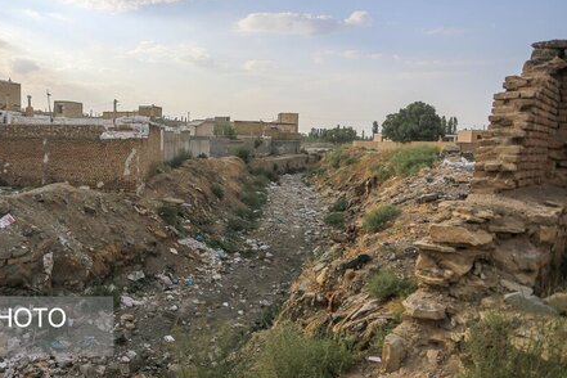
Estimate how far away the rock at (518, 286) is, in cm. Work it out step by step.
Edges: (500, 283), (533, 291)
Physical size ≈ 26.9 cm
Size in the image = √((533 − 500)² + (291 − 283)²) = 34 px
Focal length ≈ 470 px
Depth = focal length × physical size ÷ size in the image = 470 × 26.9 ÷ 34 = 371.9 cm
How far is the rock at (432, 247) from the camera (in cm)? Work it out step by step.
Edges: (413, 244), (456, 249)
Physical size ≈ 36.7 cm
Size in the image = √((456 − 413)² + (249 − 244)²) = 43 px
Depth = focal length × physical size ÷ size in the image = 470 × 36.7 ÷ 43 = 401.1 cm
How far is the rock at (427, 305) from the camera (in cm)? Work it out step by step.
Edges: (402, 302), (446, 310)
Physical size ≈ 35.3 cm
Size in the image = √((446 − 402)² + (310 − 302)²) = 45 px
Depth = focal length × physical size ÷ size in the image = 470 × 35.3 ÷ 45 = 368.7 cm
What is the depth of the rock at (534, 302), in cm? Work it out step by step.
Edges: (503, 300), (558, 311)
Physical size ≈ 40.3 cm
Size in the image = √((558 − 503)² + (311 − 300)²) = 56 px
Depth = focal length × physical size ÷ size in the image = 470 × 40.3 ÷ 56 = 338.2 cm
